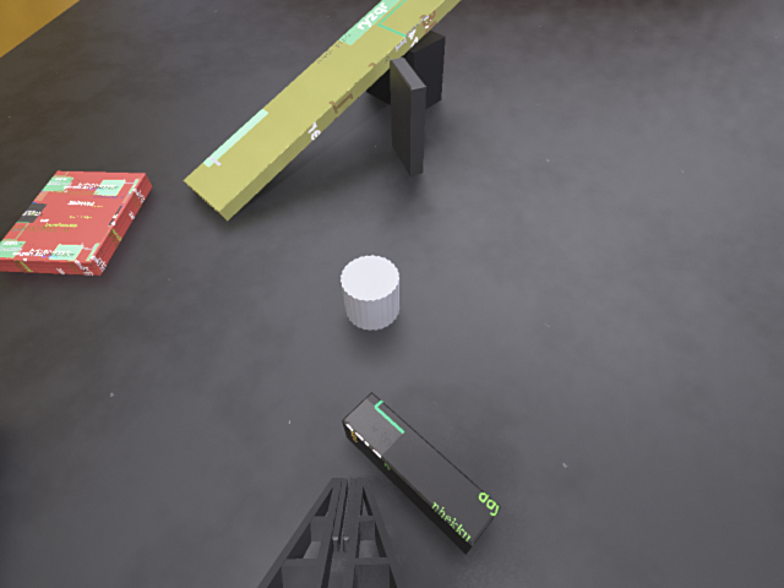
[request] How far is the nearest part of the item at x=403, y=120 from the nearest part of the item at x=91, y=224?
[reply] 15.6 centimetres
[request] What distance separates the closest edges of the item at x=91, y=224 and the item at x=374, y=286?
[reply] 13.5 centimetres
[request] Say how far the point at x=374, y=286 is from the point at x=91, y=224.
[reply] 16.9 centimetres
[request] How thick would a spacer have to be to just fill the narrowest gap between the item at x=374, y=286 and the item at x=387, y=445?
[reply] 4.1 centimetres
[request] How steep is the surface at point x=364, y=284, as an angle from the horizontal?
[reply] 0°
